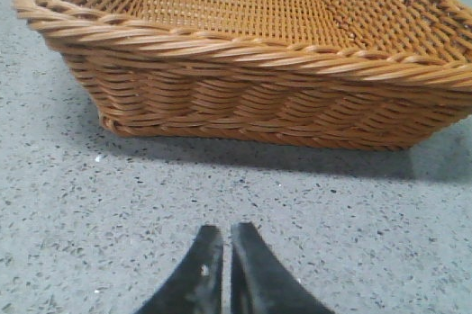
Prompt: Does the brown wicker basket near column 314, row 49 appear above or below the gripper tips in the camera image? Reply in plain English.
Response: In the camera image, the brown wicker basket near column 314, row 49 is above the gripper tips.

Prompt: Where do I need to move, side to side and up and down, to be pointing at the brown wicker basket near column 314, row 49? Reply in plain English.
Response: The move is 0.04 metres to the right and 0.05 metres up.

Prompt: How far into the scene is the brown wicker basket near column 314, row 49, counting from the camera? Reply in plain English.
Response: 0.19 metres or so.

